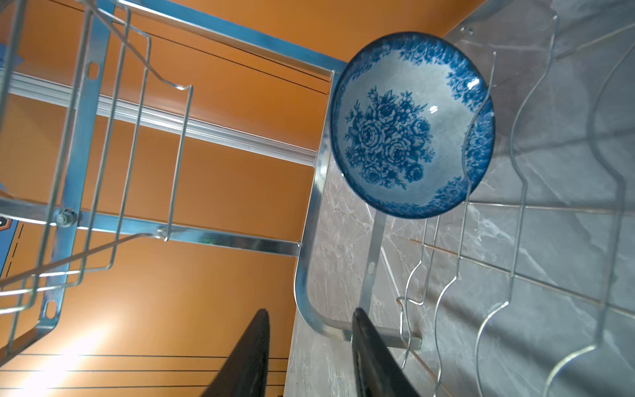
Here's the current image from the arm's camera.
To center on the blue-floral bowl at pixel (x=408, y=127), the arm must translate right.
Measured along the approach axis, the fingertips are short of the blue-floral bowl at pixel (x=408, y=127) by 5 inches.
